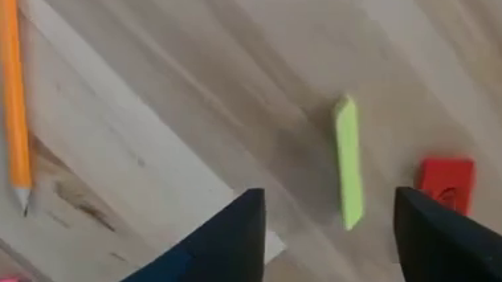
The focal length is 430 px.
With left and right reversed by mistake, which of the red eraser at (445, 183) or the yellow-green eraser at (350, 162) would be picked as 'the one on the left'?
The red eraser.
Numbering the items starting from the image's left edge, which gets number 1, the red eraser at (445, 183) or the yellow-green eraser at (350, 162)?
The yellow-green eraser.
